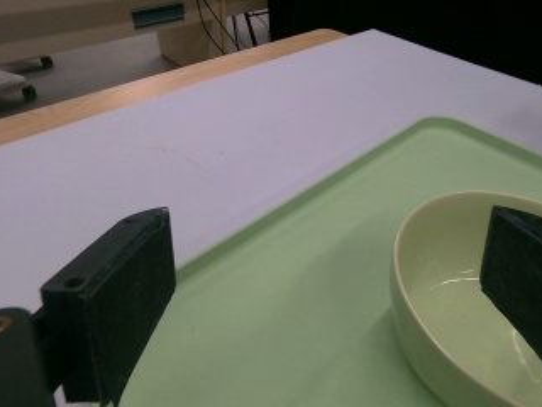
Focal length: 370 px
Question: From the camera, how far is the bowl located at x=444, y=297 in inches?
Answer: Roughly 8.6 inches.

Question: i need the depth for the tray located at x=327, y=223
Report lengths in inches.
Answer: The camera is 10.6 inches from the tray located at x=327, y=223.

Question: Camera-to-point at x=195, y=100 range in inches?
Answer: Somewhere near 16.0 inches.

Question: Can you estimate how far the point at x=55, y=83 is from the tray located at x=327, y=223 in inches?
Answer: Looks like 71.1 inches.

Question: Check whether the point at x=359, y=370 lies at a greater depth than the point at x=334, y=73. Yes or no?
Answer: No

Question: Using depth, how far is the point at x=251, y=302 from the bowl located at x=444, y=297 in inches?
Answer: That's roughly 4.6 inches.

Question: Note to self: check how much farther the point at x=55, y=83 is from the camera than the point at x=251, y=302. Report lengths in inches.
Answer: The point at x=55, y=83 is farther by 57.2 inches.

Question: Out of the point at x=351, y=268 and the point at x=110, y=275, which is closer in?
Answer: Looks like the point at x=110, y=275.

